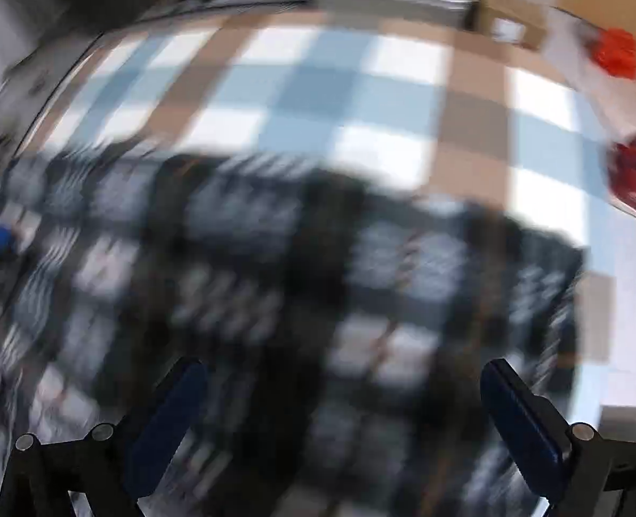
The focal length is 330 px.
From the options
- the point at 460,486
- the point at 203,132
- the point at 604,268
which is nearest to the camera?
the point at 460,486

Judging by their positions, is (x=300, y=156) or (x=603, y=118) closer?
(x=300, y=156)

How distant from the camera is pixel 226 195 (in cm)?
18.1

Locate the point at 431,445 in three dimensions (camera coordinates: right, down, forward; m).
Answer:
(0.050, 0.086, 0.126)

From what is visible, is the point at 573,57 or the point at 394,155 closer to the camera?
the point at 394,155

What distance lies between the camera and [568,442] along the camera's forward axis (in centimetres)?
5.3

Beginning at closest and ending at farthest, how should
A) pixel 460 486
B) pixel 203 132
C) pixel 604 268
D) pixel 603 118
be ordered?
pixel 460 486
pixel 604 268
pixel 203 132
pixel 603 118

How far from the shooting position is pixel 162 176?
192mm

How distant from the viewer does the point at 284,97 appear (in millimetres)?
234

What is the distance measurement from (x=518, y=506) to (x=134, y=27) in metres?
1.883

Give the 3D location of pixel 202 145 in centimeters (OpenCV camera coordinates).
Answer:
(-8.9, -8.5, 23.0)

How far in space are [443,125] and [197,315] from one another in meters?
0.201

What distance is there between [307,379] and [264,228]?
0.261 ft

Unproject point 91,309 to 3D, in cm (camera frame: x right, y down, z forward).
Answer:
(-14.6, 3.1, 17.3)

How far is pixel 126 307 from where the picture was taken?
0.172 m

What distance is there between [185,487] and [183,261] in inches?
4.97

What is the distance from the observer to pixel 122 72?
0.924 feet

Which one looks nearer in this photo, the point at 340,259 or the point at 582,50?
the point at 340,259

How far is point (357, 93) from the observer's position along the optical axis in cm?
22.6

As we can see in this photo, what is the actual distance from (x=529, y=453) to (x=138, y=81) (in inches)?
15.74

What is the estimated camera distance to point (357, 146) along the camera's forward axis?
211 millimetres

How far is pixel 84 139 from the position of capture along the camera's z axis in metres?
0.258
